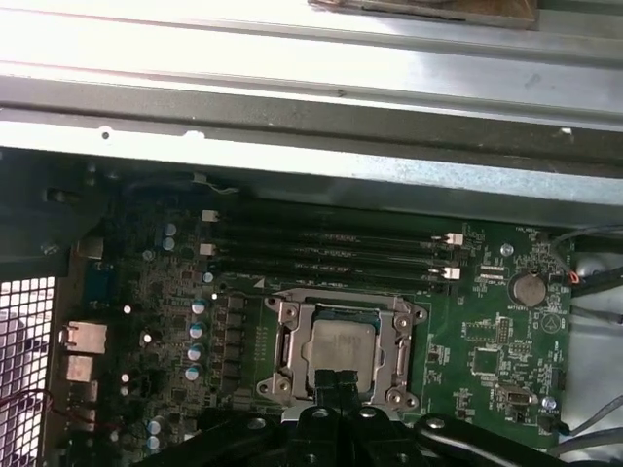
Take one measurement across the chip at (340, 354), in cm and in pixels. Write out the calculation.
Physical size ≈ 4.2 cm
Endpoints: (305, 352), (374, 357)
Apparent size = sqrt((374 - 305)^2 + (357 - 352)^2) = 69 px
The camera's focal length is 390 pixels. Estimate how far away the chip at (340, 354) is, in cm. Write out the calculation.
Distance = focal length * physical size / apparent size = 390 * 4.2 / 69 = 23.7 cm
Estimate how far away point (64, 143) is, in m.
0.099
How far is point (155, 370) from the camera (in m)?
0.245
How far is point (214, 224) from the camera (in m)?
0.234
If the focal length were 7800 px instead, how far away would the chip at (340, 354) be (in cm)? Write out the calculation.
Distance = focal length * physical size / apparent size = 7800 * 4.2 / 69 = 474.8 cm
